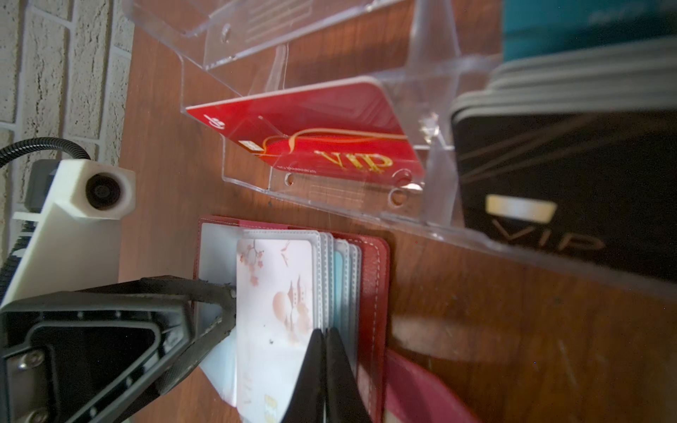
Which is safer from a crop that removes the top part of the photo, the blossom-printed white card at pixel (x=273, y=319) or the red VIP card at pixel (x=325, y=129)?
the blossom-printed white card
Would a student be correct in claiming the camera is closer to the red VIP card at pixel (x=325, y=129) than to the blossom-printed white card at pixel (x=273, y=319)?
yes
